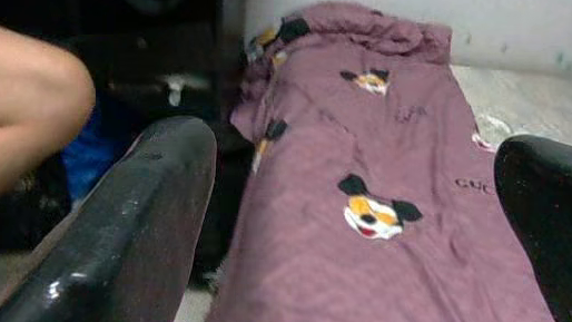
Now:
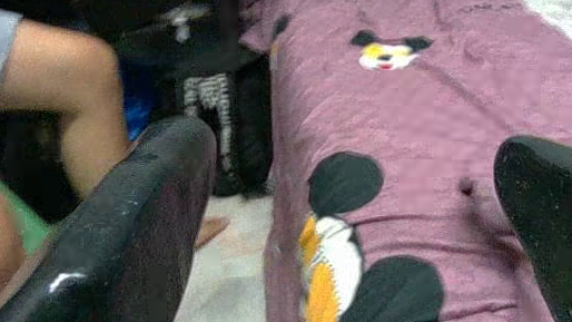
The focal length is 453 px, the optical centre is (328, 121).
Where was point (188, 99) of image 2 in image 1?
hidden
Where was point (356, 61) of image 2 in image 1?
[339, 213]
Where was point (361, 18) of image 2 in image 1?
[355, 156]
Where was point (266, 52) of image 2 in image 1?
[253, 145]
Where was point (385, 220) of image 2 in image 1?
out of view
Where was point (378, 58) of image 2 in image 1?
[362, 218]
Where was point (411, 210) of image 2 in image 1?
out of view
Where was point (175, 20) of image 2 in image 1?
[171, 85]
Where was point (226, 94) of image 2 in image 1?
hidden
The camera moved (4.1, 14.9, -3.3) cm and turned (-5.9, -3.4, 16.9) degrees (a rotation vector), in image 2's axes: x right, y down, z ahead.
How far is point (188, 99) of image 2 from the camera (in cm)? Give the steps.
Match in image 1: hidden, so can't triangulate
Depth ≈ 102.7 cm
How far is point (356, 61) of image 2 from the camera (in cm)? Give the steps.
Match in image 1: (339, 213)
Lens distortion: small
With the camera's turn undone = (339, 213) rotated by (5.9, 3.4, -16.9) degrees = (385, 155)
Shift in y = 155 − 61 = 94 px
Pixels from centre = 155 − 121 = 34 px
Depth = (focal length × move down − pixels from centre × move ahead) / shift = (453 × 14.9 − 34 × (-3.3)) / 94 = (6749.7 − (-112.2)) / 94 = 6861.9 / 94 = 73.0 cm
